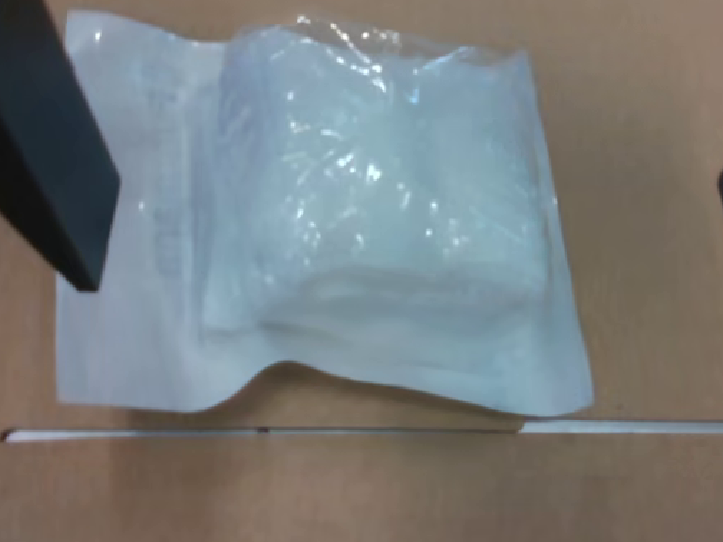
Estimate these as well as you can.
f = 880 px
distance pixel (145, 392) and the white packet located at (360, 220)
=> Approx. 0.043 meters
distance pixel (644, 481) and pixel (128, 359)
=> Approx. 0.084 meters
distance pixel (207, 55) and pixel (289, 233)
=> Approx. 0.056 meters
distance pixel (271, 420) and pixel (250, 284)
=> Approx. 0.028 meters
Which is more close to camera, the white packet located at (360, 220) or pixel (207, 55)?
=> The white packet located at (360, 220)
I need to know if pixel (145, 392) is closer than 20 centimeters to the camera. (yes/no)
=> Yes
